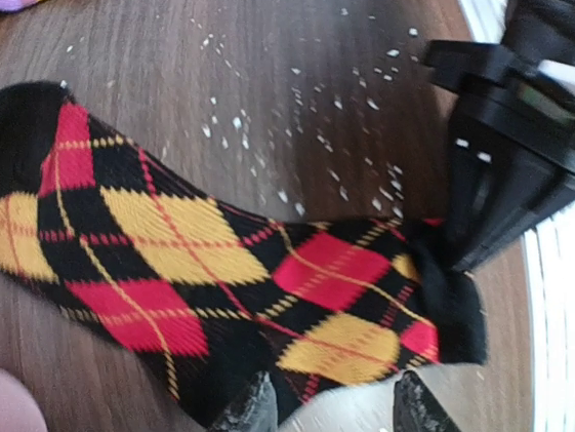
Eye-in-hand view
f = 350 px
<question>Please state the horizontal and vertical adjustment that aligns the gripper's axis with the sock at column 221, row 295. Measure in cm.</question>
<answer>Left by 4.5cm, then up by 0.3cm</answer>
